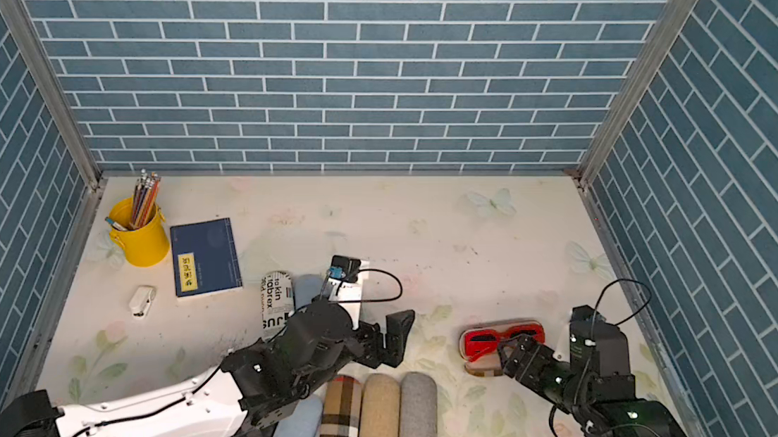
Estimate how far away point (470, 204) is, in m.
1.186
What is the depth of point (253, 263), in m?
1.072
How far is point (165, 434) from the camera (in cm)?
48.9
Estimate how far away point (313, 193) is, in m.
1.210
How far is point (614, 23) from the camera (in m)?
0.981
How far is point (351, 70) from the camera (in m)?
1.050
